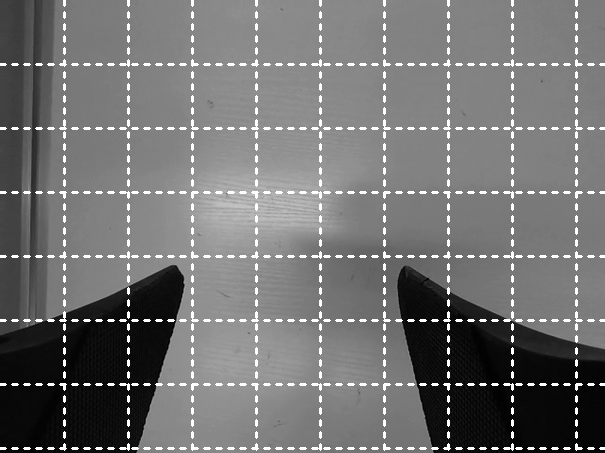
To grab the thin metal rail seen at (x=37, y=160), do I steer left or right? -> left
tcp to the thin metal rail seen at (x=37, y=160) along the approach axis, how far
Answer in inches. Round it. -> roughly 8 in
